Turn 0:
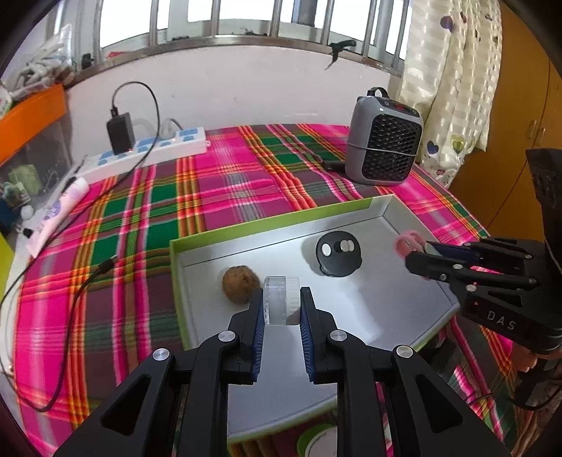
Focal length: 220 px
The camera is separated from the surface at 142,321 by 139 mm.
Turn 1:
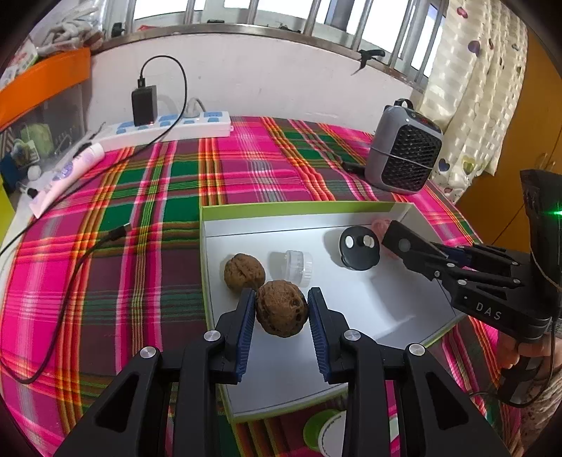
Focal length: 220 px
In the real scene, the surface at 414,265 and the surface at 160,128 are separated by 383 mm, point to point.
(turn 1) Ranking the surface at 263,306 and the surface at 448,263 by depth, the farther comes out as the surface at 448,263.
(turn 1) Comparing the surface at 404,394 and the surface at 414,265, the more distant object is the surface at 414,265.
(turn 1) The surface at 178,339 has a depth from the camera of 122 mm.
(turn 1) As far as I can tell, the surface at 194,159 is 261 mm from the camera.
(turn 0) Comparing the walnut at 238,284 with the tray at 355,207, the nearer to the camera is the walnut.
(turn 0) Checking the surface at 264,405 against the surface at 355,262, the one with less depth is the surface at 264,405.
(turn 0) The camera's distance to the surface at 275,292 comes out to 104 mm.
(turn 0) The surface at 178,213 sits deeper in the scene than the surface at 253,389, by 105 mm.
